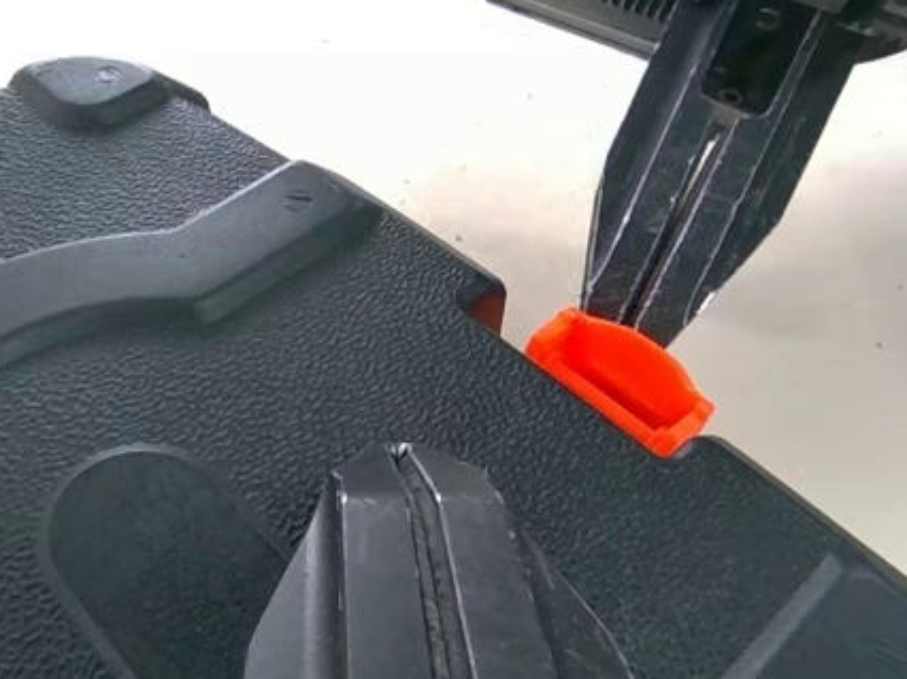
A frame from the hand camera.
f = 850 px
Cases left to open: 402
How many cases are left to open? There are 402 cases left to open.
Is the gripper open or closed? The gripper is open, with its two fingers apart.
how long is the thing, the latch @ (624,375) ~2.8 cm.
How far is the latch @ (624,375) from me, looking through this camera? ~12.7 cm.
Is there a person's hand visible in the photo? No, there is no hand in the photo.
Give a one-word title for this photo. Latch
